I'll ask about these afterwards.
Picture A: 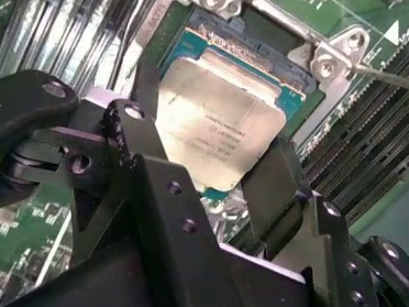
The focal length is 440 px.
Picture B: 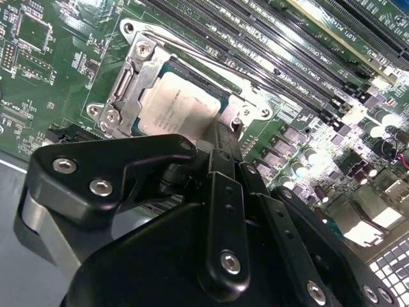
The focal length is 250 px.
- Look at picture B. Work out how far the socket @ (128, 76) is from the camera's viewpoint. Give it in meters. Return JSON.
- {"result_m": 0.147}
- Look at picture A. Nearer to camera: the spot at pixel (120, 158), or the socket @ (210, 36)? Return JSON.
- {"result": "spot at pixel (120, 158)"}
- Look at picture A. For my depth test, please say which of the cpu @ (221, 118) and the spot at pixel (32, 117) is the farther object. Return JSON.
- {"result": "cpu @ (221, 118)"}
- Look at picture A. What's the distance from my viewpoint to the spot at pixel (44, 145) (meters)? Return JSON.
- {"result_m": 0.101}
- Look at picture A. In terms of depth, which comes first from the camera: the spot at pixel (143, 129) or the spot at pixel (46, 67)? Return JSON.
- {"result": "spot at pixel (143, 129)"}
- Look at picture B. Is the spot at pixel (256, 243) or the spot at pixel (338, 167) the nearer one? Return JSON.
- {"result": "spot at pixel (256, 243)"}
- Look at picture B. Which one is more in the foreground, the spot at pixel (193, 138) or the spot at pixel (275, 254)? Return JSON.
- {"result": "spot at pixel (275, 254)"}
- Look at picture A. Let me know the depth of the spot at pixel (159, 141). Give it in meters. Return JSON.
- {"result_m": 0.109}
